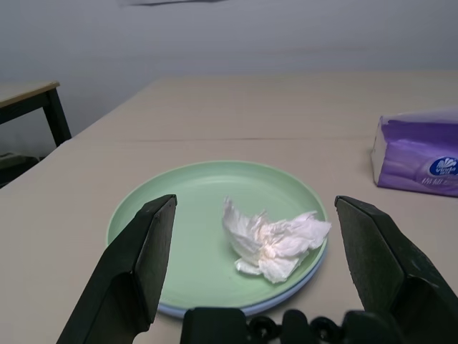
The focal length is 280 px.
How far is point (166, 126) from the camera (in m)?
0.55
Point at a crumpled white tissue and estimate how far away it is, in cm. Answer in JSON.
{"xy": [275, 239], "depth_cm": 20.7}
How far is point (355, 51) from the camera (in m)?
1.21
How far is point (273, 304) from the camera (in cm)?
17.7
